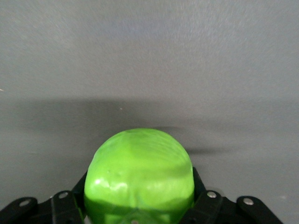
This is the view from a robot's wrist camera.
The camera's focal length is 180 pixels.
| camera proximity the surface at column 285, row 18 vs the apple located at column 138, row 175 | The apple located at column 138, row 175. |
| the surface at column 277, row 213 camera range | 7.4 in. |
| farthest of the surface at column 158, row 205 and the surface at column 178, row 25 | The surface at column 178, row 25. |
| point-to-point distance the apple located at column 138, row 175–the surface at column 116, row 105 | 2.9 in. |
| distance from camera to the surface at column 182, row 97 | 6.3 in. |
